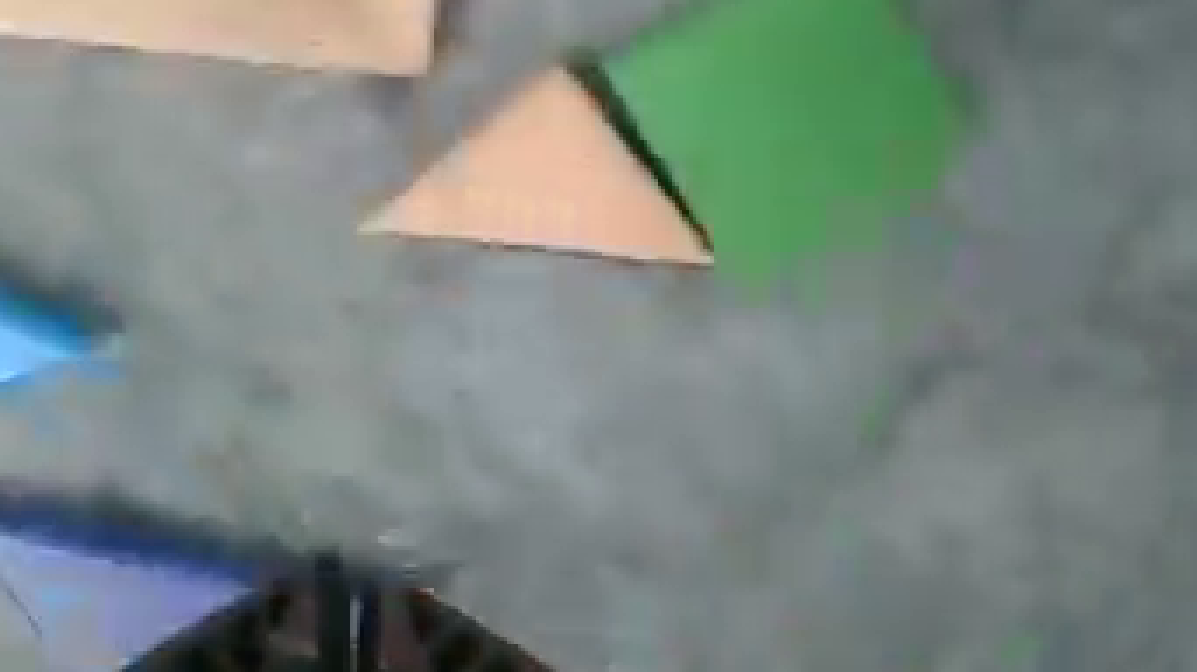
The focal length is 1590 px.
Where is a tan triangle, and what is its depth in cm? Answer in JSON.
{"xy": [540, 180], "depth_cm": 20.9}
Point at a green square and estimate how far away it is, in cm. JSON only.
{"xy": [785, 99], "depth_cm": 20.4}
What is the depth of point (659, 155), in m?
0.206
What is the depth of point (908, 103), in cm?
20.4
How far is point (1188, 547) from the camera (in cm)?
22.4
